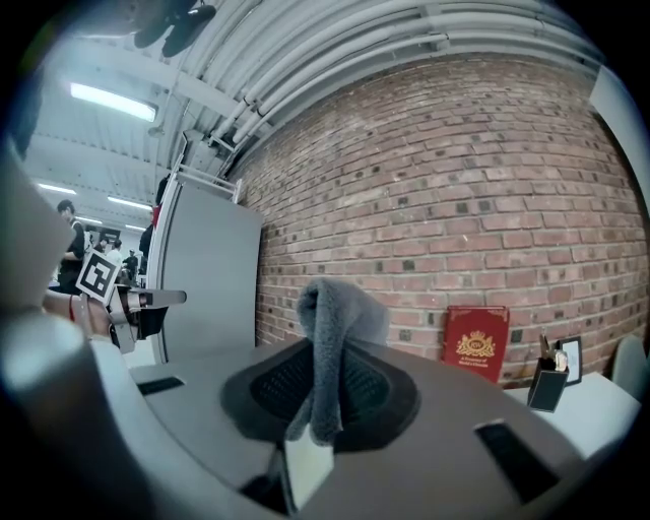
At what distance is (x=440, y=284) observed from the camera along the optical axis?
16.57 inches

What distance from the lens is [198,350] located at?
53.8cm

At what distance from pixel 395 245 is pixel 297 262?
0.486 meters

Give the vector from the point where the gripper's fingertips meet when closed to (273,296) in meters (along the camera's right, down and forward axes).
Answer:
(-0.309, 0.153, 0.756)

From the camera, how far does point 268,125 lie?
142.5 cm

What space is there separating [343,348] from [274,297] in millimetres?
843

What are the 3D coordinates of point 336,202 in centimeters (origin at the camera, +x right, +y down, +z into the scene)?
(4.4, -27.5, 69.2)

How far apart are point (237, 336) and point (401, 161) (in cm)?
117.6

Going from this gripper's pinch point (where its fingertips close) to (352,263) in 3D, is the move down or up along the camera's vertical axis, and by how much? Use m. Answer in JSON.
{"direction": "up", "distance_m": 0.043}

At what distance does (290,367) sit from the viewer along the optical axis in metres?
0.075

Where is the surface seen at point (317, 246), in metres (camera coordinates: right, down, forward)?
(-0.048, -0.070, 0.722)

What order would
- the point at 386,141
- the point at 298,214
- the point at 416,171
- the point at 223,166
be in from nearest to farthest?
1. the point at 416,171
2. the point at 386,141
3. the point at 298,214
4. the point at 223,166

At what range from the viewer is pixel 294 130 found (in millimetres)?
1057

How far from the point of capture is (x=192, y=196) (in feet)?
1.829

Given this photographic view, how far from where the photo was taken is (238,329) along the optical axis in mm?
740

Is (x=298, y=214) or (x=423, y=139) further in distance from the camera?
(x=298, y=214)

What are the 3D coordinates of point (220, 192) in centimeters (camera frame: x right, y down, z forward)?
(-100.8, -65.1, 120.7)

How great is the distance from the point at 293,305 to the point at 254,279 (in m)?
0.299

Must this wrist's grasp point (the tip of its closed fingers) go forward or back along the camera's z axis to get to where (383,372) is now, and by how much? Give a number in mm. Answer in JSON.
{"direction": "back", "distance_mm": 47}

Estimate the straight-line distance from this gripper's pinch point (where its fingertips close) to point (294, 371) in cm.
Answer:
3.4

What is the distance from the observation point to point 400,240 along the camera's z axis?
0.513 metres

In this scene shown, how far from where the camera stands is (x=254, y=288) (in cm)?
85.5

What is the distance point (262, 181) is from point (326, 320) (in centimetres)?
140.9

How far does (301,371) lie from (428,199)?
61.0cm

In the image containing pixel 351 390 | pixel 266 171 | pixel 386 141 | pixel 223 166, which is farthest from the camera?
pixel 223 166

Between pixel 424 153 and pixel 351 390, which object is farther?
pixel 424 153
